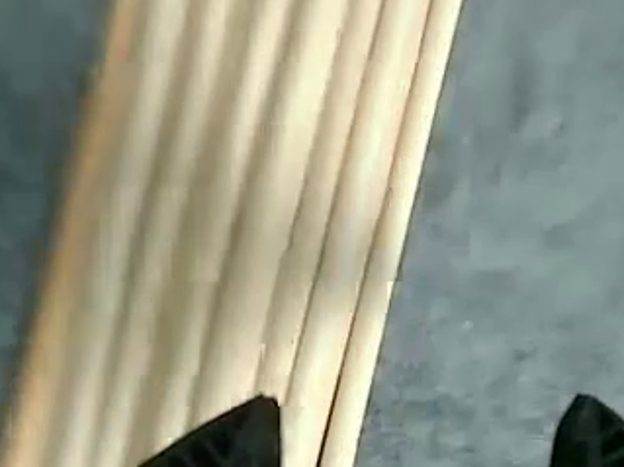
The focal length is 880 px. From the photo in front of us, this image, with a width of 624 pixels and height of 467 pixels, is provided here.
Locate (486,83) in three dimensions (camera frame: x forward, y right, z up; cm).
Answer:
(17.5, 3.5, 3.0)

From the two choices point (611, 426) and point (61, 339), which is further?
point (61, 339)

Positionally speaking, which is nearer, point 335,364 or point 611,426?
point 611,426

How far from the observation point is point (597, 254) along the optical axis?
174 mm

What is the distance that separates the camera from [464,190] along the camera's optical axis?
0.172m

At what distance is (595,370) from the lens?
0.565 ft

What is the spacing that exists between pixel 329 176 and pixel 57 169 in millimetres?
50

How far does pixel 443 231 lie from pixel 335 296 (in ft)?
0.085

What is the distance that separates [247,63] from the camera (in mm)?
164

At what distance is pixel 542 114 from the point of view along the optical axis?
0.176 metres

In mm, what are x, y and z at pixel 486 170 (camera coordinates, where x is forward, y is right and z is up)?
(173, 34, 12)

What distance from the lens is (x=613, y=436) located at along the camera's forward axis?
0.109 metres

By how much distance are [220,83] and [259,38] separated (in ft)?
0.036

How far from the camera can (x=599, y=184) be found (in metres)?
0.176

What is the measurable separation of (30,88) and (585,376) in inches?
4.69

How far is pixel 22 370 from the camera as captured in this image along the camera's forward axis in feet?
0.524

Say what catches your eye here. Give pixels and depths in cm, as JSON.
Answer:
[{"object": "loose chopsticks", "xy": [268, 133], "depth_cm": 16.4}]
